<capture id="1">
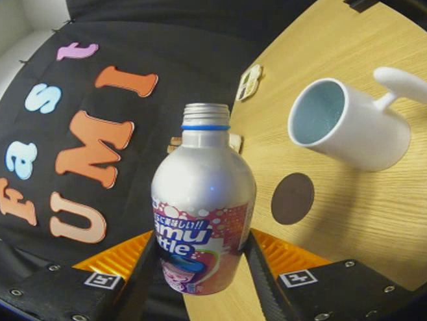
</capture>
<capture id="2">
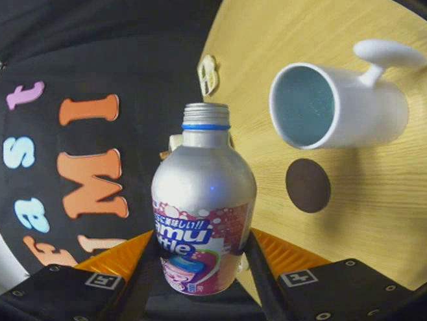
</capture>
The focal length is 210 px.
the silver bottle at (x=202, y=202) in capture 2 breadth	5.7 cm
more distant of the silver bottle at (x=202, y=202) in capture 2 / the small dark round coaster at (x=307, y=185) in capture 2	the small dark round coaster
